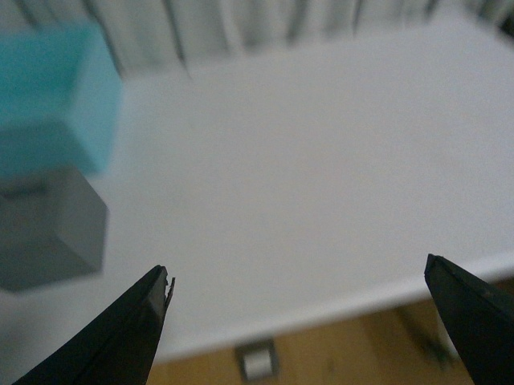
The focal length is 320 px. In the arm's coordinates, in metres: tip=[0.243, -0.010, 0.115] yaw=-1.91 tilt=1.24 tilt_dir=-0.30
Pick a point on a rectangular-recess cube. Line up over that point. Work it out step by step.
Rectangular-recess cube: pixel (48, 228)
Going straight down, the gripper lands: below the image
Offset right in the image ≈ -0.204 m
Offset up in the image ≈ 0.108 m
Image right, in the arm's axes = (cos(yaw), sin(yaw)) = (cos(-1.91), sin(-1.91)) = (-0.333, -0.943)
Image up, in the arm's axes = (-sin(yaw), cos(yaw)) = (0.943, -0.333)
Move = offset right × image right + offset up × image up = -0.204 × (-0.333, -0.943) + 0.108 × (0.943, -0.333) = (0.170, 0.156) m
New position = tip + move = (0.243, -0.010) + (0.170, 0.156) = (0.413, 0.146) m
Distance to move = √(0.170² + 0.156²) = 0.231 m
Lined up already (within 0.02 m)? 0.231 ≥ 0.02, so no
